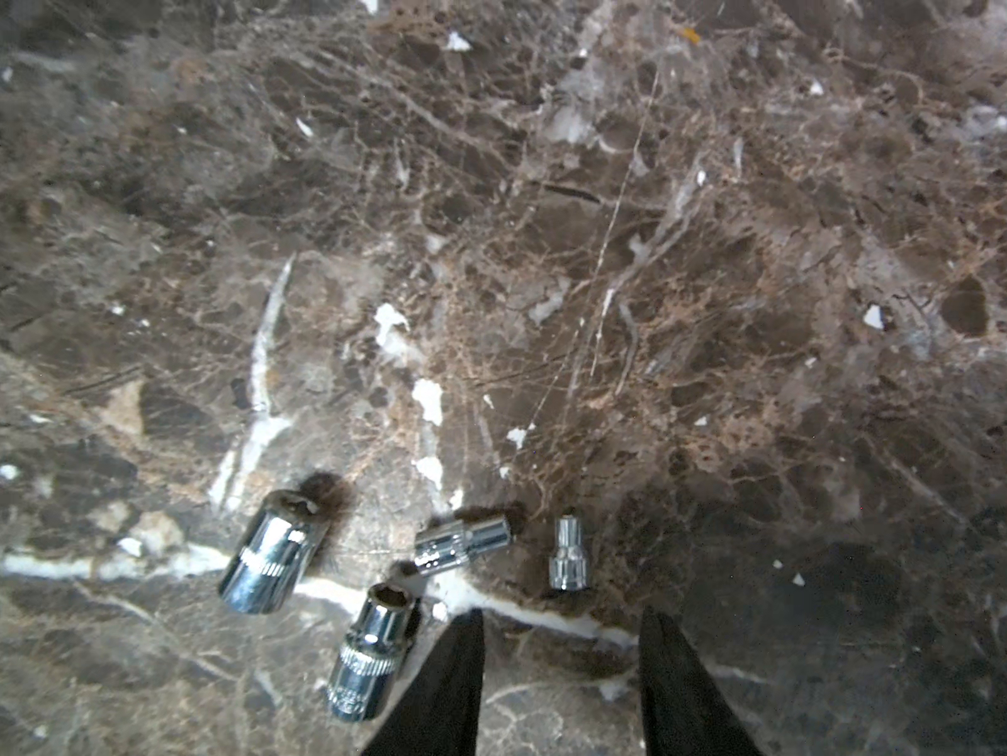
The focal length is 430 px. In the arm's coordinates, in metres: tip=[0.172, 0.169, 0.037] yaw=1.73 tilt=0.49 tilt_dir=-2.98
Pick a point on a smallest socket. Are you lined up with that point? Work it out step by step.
Smallest socket: pixel (566, 554)
Spot straight below the gripper: (558, 576)
Gap right in the picture ≈ 0.003 m
Gap up in the picture ≈ 0.006 m
Picture right, in the arm's axes = (cos(yaw), sin(yaw)) = (cos(1.73), sin(1.73)) = (-0.159, 0.987)
Picture up, in the arm's axes = (-sin(yaw), cos(yaw)) = (-0.987, -0.159)
Move = gap right × picture right + gap up × picture up = 0.003 × (-0.159, 0.987) + 0.006 × (-0.987, -0.159) = (-0.006, 0.002) m
Target = tip + move = (0.172, 0.169) + (-0.006, 0.002) = (0.166, 0.171) m
Length of the move = √((-0.006)² + 0.002²) = 0.006 m
Lined up (within 0.02 m)? 0.006 < 0.02, so yes
